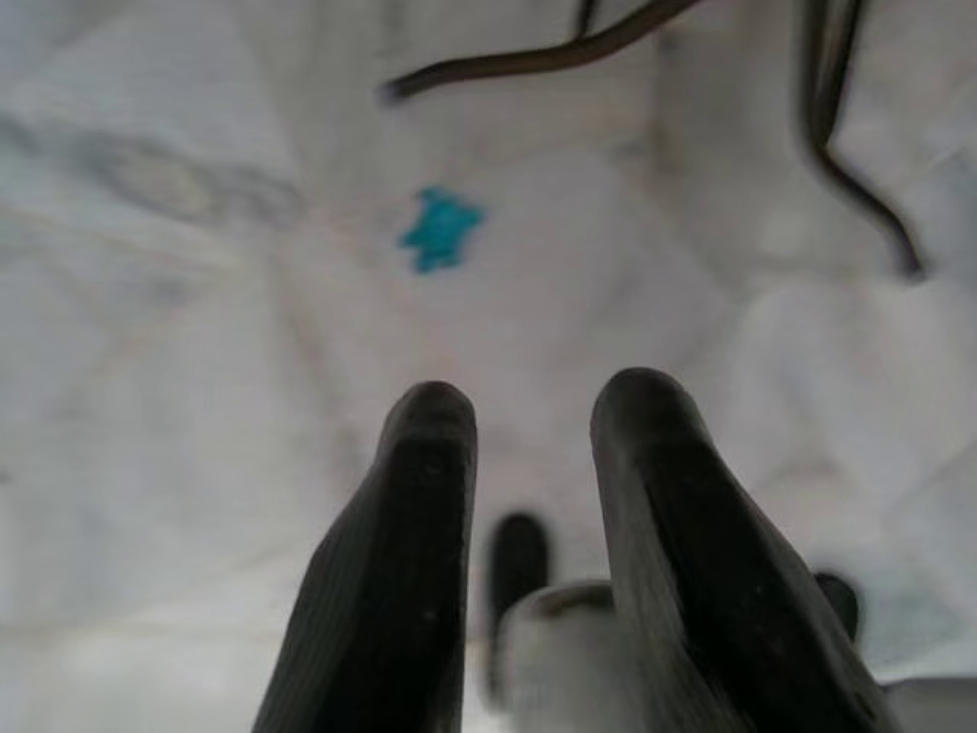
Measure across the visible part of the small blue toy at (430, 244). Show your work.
Actual size ≈ 9.7 cm
Edges: (417, 272), (456, 196)
Size in the image = √((456 − 417)² + (272 − 196)²) = 85 px
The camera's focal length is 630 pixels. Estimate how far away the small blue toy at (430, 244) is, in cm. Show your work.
Depth = focal length × actual size ÷ size in the image = 630 × 9.7 ÷ 85 = 71.9 cm
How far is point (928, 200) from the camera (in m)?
0.758
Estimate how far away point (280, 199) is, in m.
0.684
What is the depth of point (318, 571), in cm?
6.3
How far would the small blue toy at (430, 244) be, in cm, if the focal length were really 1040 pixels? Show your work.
Depth = focal length × actual size ÷ size in the image = 1040 × 9.7 ÷ 85 = 118.7 cm
